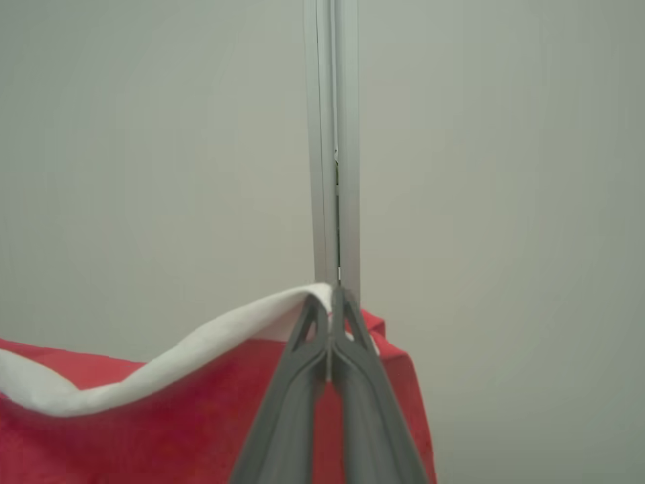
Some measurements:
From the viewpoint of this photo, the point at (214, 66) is 21 inches away.
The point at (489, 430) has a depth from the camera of 19 inches.
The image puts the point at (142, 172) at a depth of 23 inches.
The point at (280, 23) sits 19 inches from the camera.
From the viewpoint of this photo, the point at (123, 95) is 23 inches away.
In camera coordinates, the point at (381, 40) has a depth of 18 inches.
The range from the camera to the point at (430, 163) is 18 inches.
